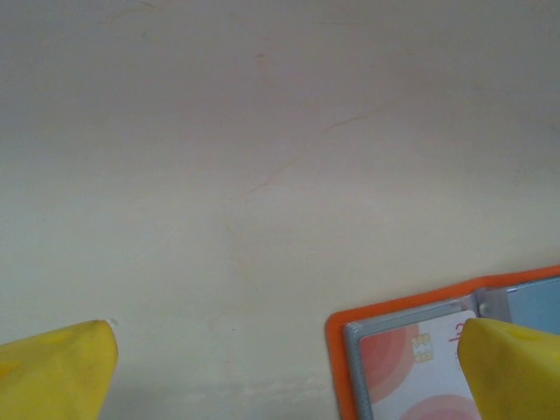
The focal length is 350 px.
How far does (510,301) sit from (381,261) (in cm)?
6.0

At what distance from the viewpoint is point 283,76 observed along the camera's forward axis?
15.3 cm

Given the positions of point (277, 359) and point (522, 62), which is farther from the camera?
point (522, 62)

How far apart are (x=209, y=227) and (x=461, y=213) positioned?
11.7cm

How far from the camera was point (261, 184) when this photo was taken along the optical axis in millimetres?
149

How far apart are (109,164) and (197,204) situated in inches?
1.54

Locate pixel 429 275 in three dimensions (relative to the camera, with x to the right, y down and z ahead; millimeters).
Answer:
(69, 30, 158)

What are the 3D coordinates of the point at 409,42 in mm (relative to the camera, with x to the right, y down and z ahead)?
(61, -79, 162)

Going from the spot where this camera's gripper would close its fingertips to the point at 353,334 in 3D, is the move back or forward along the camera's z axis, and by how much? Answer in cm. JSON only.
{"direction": "forward", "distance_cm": 5.0}

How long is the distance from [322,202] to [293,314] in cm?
5.0

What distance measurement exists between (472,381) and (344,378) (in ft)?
0.23

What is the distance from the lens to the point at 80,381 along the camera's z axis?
8.0 cm

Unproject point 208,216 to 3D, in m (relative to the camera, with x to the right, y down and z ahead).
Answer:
(-0.030, 0.003, 0.146)

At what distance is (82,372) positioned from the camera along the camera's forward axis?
0.08m

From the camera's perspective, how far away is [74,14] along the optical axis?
0.465ft

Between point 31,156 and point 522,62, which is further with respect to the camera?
point 522,62

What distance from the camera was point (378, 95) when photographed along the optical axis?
6.25 inches

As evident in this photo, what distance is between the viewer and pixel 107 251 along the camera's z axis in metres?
0.14

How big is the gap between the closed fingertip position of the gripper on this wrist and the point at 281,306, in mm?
55

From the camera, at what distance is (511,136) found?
168 mm

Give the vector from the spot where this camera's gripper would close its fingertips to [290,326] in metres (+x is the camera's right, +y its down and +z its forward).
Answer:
(0.003, 0.016, 0.055)

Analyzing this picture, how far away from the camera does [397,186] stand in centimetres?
15.8

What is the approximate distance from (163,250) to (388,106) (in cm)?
12.0

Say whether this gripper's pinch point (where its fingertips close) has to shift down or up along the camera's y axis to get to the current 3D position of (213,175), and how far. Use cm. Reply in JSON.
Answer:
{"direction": "up", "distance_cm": 4.9}

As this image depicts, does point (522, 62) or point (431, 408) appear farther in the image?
point (522, 62)
